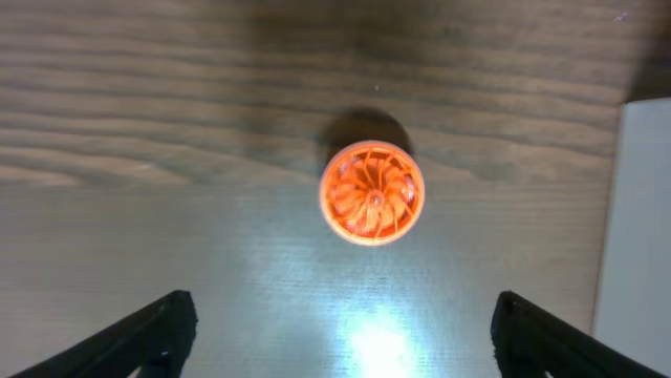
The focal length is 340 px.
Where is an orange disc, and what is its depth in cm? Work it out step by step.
Position in the image: (371, 188)
Endpoints: (320, 193), (424, 193)
Apparent size = 424 - 320 = 104 px
True size ≈ 5.1 cm
Distance = focal length * true size / apparent size = 340 * 5.1 / 104 = 16.7 cm
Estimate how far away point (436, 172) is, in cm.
18.9
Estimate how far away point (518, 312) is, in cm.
7.9
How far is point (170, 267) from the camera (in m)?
0.197
